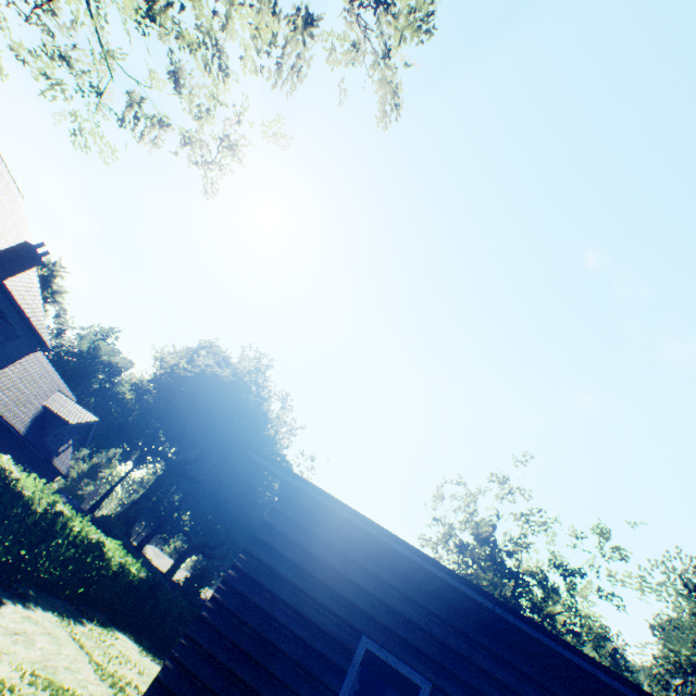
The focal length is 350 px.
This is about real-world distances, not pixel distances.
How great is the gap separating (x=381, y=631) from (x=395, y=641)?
0.72ft

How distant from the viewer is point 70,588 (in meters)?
14.3

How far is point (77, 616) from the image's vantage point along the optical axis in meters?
13.6

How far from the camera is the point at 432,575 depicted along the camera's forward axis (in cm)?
448

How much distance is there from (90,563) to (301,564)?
15.4 metres

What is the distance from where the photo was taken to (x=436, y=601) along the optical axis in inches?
206

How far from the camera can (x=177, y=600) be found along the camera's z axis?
2231cm

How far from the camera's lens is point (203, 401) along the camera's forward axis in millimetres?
48469

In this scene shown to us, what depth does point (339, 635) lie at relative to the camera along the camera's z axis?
4.80 m

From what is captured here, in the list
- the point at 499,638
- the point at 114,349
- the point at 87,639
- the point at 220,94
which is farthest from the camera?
the point at 114,349

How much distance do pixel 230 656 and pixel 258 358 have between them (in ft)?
164

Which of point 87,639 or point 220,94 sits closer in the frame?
point 220,94

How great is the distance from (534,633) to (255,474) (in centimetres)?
5201

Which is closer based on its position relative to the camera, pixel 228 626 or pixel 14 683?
pixel 228 626

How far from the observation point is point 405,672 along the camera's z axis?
4.63 metres

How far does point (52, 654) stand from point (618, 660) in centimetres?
7983

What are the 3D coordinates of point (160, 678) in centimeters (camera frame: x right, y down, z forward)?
(-231, 406, 428)

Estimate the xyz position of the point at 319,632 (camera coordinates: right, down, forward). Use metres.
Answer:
(-0.40, 3.92, 4.79)

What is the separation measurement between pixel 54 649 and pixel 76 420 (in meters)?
17.3

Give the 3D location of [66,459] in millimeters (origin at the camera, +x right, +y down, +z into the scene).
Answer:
(-19855, 7873, 24578)

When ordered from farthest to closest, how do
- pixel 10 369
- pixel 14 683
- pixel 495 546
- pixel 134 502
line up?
pixel 134 502 > pixel 495 546 > pixel 10 369 > pixel 14 683

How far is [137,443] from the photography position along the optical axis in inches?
1960

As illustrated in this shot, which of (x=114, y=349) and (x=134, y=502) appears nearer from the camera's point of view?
(x=134, y=502)
